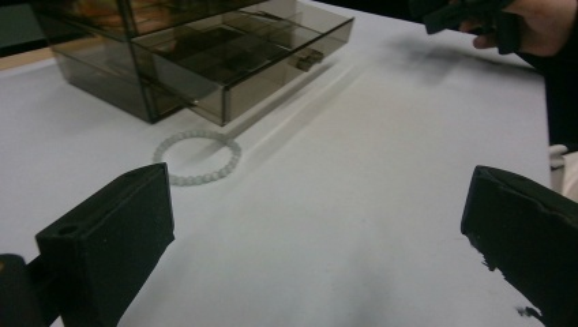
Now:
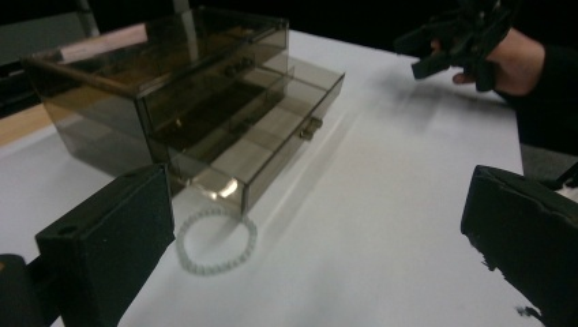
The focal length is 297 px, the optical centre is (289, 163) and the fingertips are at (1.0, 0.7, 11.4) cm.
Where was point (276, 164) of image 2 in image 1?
[266, 83]
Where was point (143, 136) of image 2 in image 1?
[126, 40]
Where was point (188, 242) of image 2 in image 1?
[167, 157]
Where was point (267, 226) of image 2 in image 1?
[253, 151]
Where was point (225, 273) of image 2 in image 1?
[200, 185]
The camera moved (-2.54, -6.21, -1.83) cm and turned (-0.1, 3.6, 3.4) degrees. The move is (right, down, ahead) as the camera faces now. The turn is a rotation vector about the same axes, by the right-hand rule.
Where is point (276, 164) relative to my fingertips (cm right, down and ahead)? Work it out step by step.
Same point in image 1: (266, 83)
Lens distortion: small
With the camera's turn undone = (266, 83) rotated by (0.1, -3.6, -3.4) degrees = (242, 84)
Shift in y = 84 − 164 = -80 px
Pixels from centre = 84 − 163 = -79 px
Depth = (focal length × move down − pixels from centre × move ahead) ÷ shift = (297 × (-6.21) − (-79) × (-1.83)) ÷ (-80) = (-1844.37 − 144.57) ÷ (-80) = -1988.94 ÷ (-80) = 24.9 cm
Right of the camera = (x − centre x) × depth ÷ focal length = (276 − 289) × 24.9 ÷ 297 = -1.1 cm
Down from the camera = (y − centre y) × depth ÷ focal length = (164 − 163) × 24.9 ÷ 297 = 0.1 cm
From the fingertips = (right, down, depth) − fingertips = (-1.1, 0.1, 24.9) − (1.0, 0.7, 11.4) = (-2.1, -0.6, 13.5) cm
Would the fingertips close on that exact spot? no
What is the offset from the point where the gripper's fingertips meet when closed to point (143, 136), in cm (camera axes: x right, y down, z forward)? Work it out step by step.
Same point in image 1: (126, 40)
Lens distortion: small
With the camera's turn undone = (126, 40) rotated by (0.1, -3.6, -3.4) degrees = (93, 45)
Shift in y = 45 − 136 = -91 px
Pixels from centre = 45 − 163 = -118 px
Depth = (focal length × move down − pixels from centre × move ahead) ÷ shift = (297 × (-6.21) − (-118) × (-1.83)) ÷ (-91) = (-1844.37 − 215.94) ÷ (-91) = -2060.31 ÷ (-91) = 22.6 cm
Right of the camera = (x − centre x) × depth ÷ focal length = (143 − 289) × 22.6 ÷ 297 = -11.1 cm
Down from the camera = (y − centre y) × depth ÷ focal length = (136 − 163) × 22.6 ÷ 297 = -2.1 cm
From the fingertips = (right, down, depth) − fingertips = (-11.1, -2.1, 22.6) − (1.0, 0.7, 11.4) = (-12.1, -2.8, 11.2) cm
Would the fingertips close on that exact spot? no
